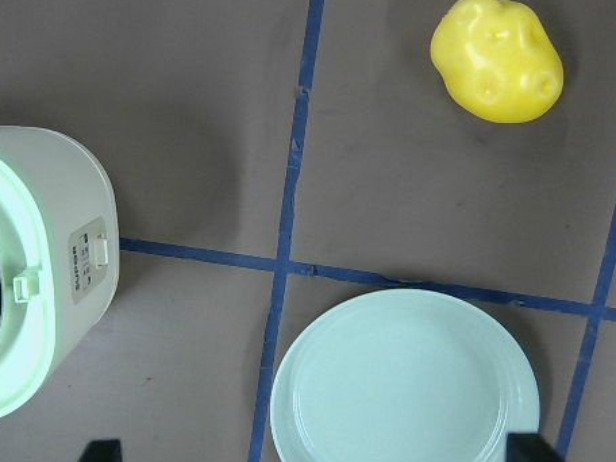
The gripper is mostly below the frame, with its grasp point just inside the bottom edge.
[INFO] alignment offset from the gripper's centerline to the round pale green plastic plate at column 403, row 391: 3.7 in to the right; 4.0 in down
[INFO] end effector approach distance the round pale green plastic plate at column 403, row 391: 12.5 in
